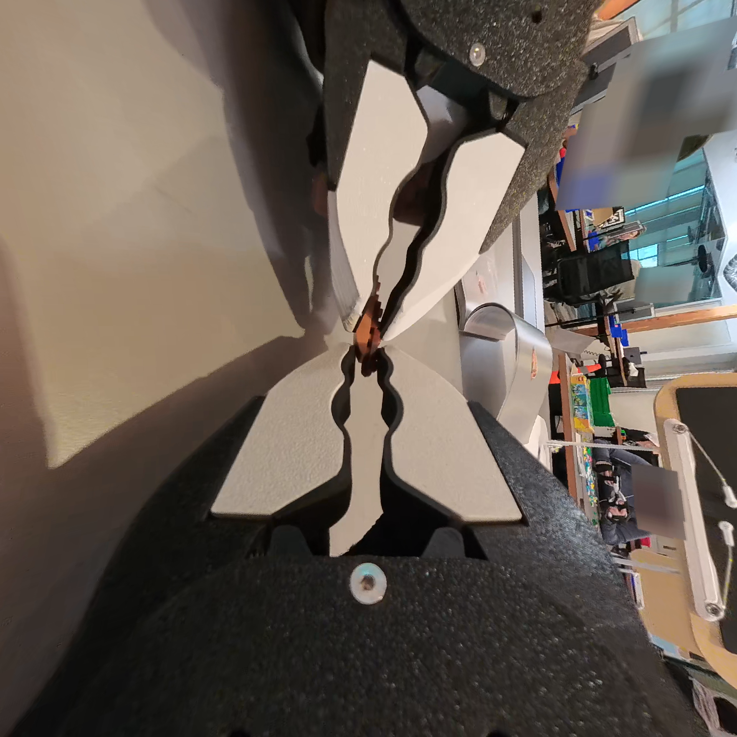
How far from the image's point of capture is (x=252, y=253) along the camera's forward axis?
0.473 ft

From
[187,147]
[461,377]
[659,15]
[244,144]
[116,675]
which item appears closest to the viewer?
[116,675]

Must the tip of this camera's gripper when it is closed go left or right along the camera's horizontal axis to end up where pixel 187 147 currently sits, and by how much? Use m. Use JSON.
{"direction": "left", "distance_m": 0.074}

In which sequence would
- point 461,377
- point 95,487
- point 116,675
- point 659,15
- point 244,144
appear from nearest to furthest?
point 116,675 → point 95,487 → point 244,144 → point 461,377 → point 659,15

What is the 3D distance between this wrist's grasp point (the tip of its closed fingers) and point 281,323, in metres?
0.04

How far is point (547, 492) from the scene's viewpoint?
69 millimetres

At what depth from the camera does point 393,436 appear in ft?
0.27

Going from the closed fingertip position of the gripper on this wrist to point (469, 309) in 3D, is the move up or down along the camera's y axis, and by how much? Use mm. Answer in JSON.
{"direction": "up", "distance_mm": 51}

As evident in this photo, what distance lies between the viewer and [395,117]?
108 mm

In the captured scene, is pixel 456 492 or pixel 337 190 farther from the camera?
pixel 337 190

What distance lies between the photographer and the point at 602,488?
182.4cm

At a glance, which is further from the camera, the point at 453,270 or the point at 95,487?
the point at 453,270

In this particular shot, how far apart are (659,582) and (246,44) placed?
200.9cm

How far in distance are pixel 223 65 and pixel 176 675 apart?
0.21m

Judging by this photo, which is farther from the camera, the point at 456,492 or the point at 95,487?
the point at 95,487

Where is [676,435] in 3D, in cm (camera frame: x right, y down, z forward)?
(38.3, 8.4, 38.5)

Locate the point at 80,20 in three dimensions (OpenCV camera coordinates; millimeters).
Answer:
(-98, -118, 105)

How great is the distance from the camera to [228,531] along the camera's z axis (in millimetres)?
61

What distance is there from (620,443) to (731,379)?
128.99 inches

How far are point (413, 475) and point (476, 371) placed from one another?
11.08 inches

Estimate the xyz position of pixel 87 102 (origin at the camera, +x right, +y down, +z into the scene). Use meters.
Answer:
(-0.094, -0.089, 0.104)

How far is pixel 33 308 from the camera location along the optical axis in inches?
3.50

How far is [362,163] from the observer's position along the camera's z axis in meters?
0.11

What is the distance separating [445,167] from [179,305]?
11.4cm

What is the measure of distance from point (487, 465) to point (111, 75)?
7.04 inches

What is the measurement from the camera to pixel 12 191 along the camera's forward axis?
3.48 inches

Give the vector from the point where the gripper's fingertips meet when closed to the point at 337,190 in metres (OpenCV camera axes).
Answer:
(-0.011, -0.056, -0.032)
